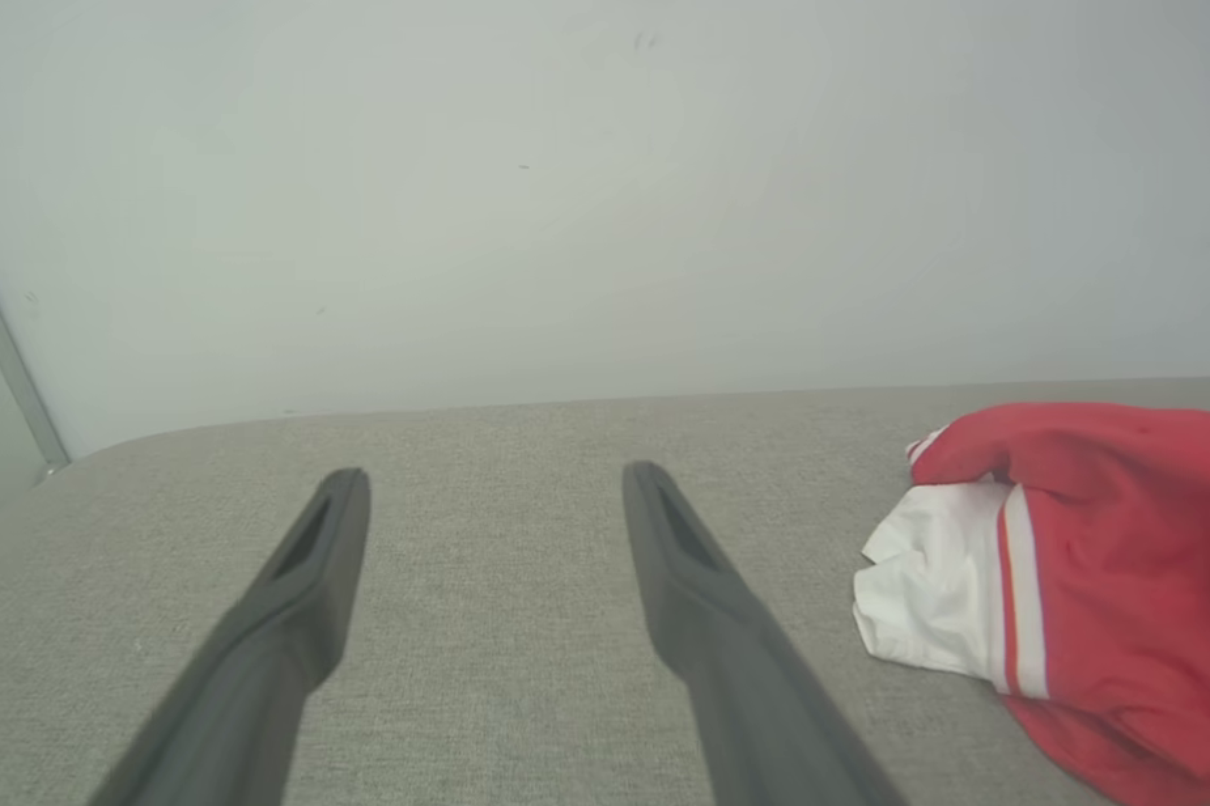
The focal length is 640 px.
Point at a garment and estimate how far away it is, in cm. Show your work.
Location: (1115, 551)
Opposite edges: (1111, 406), (1111, 797)
Span in the image = 797 − 406 = 391 px
Physical span ≈ 13.4 cm
Depth = focal length × physical span / span in the image = 640 × 13.4 / 391 = 21.9 cm
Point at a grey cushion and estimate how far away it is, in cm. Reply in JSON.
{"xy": [499, 793], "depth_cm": 21.3}
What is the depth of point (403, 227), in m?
0.604
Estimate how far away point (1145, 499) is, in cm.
21.1
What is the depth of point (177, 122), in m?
0.564
